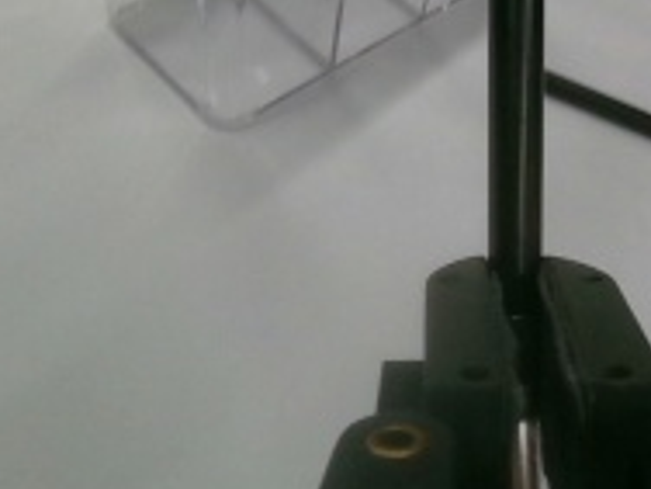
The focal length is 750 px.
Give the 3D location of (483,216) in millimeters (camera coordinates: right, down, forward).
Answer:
(48, -8, 222)

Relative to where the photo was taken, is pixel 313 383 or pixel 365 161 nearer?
pixel 313 383

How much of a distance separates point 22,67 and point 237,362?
111 mm

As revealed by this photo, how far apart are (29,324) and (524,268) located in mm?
145

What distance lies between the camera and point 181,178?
0.721ft

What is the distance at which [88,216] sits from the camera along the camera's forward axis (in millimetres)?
211

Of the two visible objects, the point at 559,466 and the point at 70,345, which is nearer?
the point at 559,466

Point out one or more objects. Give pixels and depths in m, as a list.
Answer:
- brush (514, 119): 0.080 m

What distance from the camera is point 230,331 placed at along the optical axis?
0.197 m

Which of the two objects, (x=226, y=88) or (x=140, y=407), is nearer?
(x=140, y=407)

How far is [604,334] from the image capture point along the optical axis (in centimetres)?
7.8

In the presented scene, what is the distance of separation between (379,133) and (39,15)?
10.8cm

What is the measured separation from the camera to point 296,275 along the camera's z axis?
207 millimetres

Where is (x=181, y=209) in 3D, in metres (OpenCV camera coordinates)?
(-0.038, -0.009, 0.214)

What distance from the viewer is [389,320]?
202 mm

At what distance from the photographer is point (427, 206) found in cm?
22.2

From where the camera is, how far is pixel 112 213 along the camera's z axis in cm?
21.2

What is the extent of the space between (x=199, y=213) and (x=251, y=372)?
0.161 ft
